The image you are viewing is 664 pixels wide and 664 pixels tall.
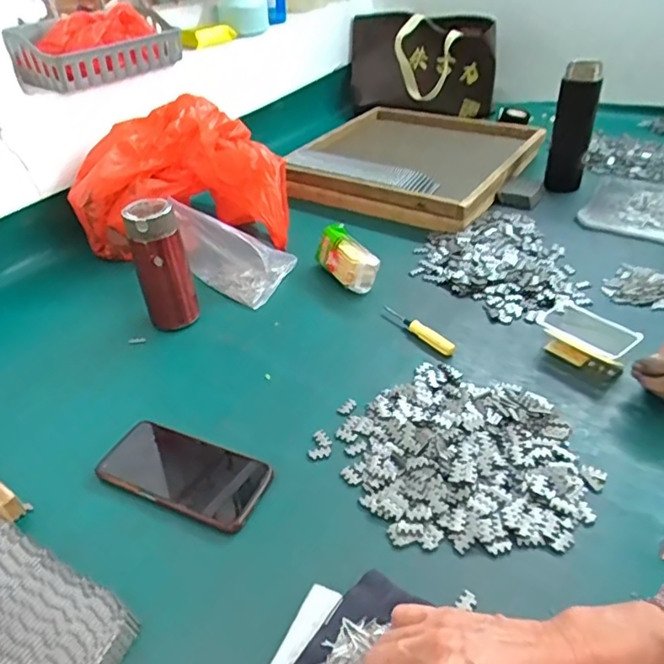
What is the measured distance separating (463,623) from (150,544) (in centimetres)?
27.6

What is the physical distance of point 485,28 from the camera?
1137 millimetres

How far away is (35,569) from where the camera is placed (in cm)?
44.2

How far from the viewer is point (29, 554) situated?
1.484 feet

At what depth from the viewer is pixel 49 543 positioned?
48.1cm

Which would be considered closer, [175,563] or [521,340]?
[175,563]

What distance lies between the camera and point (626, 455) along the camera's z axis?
523 mm

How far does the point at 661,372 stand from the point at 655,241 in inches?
13.70

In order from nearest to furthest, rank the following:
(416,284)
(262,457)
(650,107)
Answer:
(262,457) → (416,284) → (650,107)

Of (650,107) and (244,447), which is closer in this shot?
(244,447)

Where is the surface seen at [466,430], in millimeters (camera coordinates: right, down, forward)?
(134, 98, 552)

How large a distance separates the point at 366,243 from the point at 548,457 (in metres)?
0.470

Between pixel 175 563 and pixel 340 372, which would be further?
pixel 340 372

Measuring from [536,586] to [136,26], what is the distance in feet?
3.097

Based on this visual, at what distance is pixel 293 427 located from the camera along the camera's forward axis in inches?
22.88

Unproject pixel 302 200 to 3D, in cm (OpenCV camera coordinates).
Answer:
(-5.2, -23.6, 99.7)

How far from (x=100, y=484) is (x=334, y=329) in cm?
33.0

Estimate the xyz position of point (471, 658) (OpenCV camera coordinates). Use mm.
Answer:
(77, 180, 305)

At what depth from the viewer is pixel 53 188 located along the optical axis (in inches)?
33.49

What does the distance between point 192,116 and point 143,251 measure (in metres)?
0.284

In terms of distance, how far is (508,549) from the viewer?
457mm

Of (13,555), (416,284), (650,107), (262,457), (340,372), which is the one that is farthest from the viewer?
(650,107)

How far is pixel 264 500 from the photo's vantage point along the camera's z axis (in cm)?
51.0
